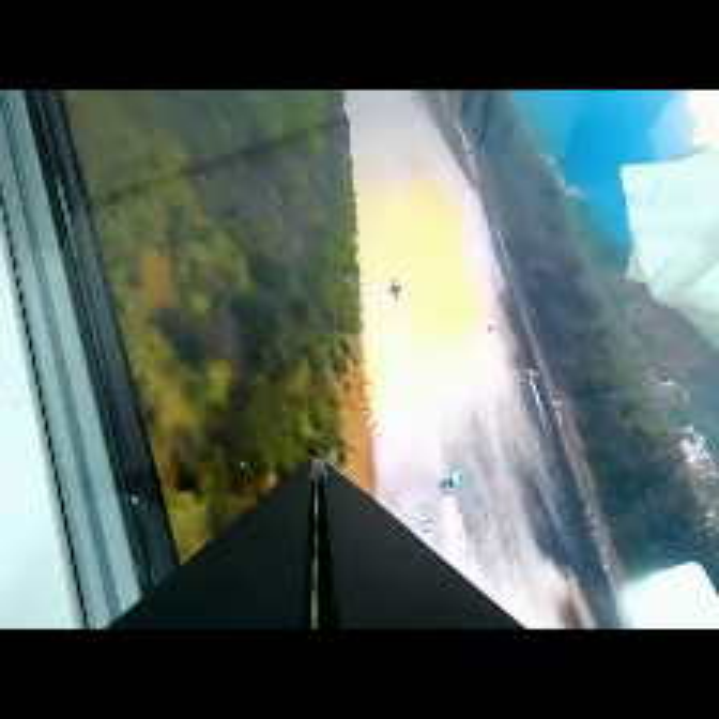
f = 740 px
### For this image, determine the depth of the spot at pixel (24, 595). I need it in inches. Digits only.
19.4

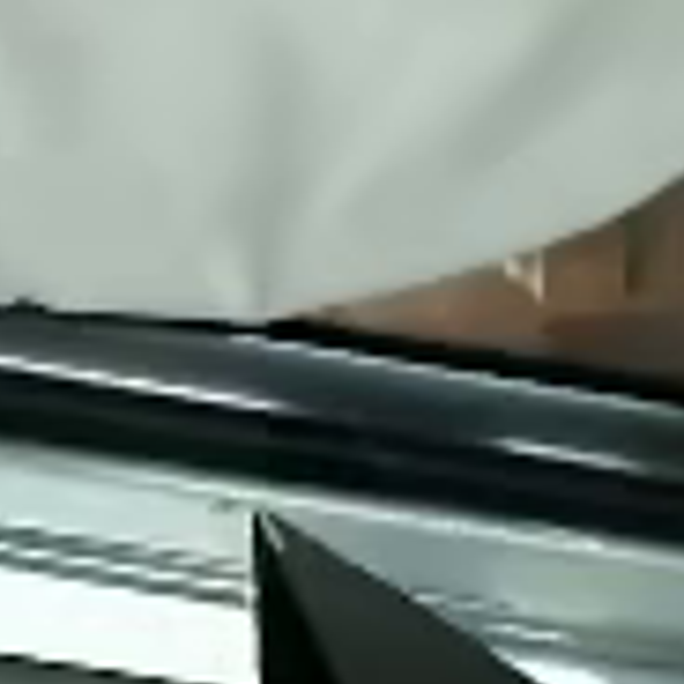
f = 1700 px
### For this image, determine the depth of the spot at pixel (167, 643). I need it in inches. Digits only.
10.9

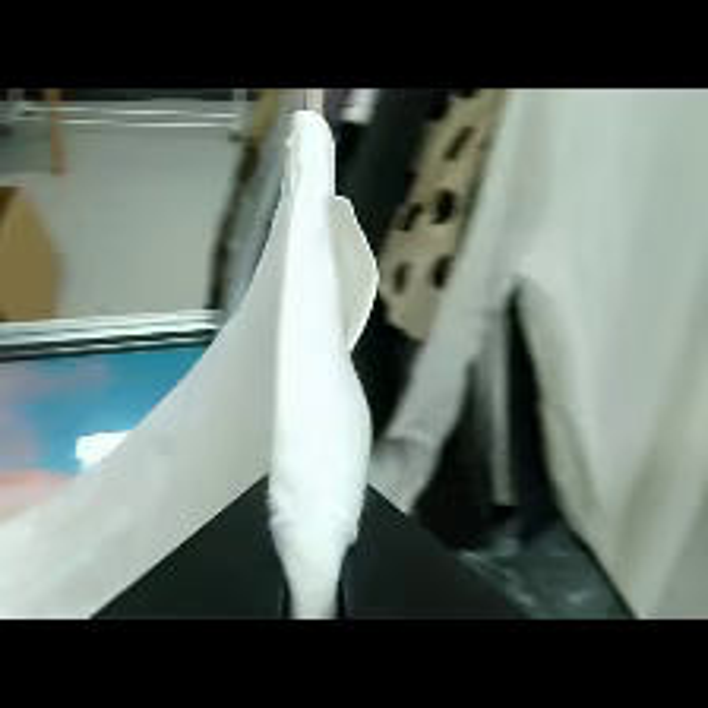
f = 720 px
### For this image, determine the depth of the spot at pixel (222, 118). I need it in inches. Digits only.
146.5

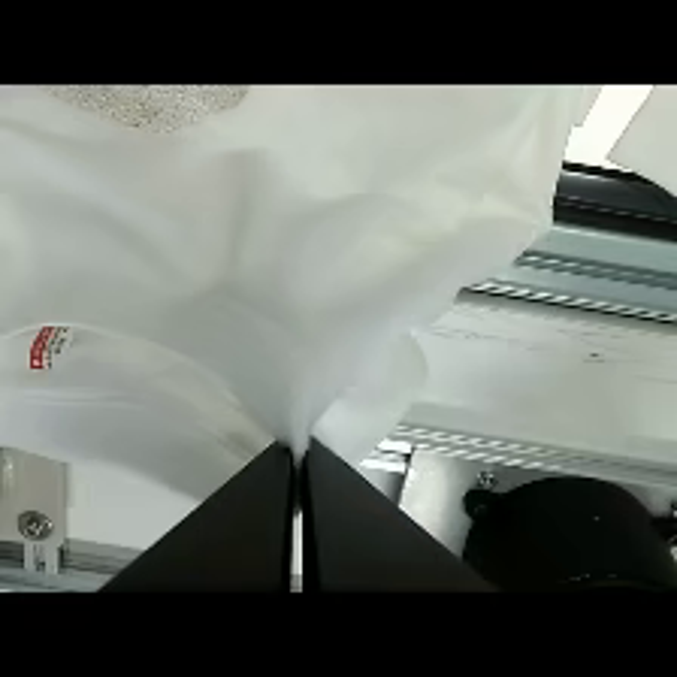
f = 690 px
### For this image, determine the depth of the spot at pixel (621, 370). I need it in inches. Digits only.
13.9

